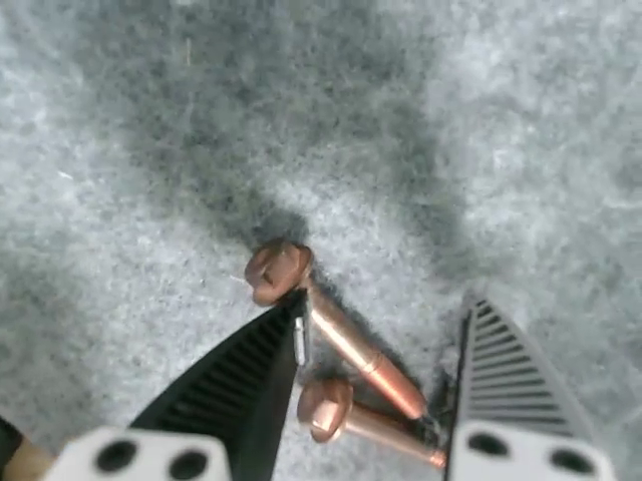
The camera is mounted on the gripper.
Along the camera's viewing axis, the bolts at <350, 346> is 13 cm out.
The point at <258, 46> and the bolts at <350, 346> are 8 cm apart.
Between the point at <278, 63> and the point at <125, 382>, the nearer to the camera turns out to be the point at <278, 63>.
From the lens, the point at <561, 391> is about 9 cm away.
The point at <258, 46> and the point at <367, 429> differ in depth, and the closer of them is the point at <258, 46>.
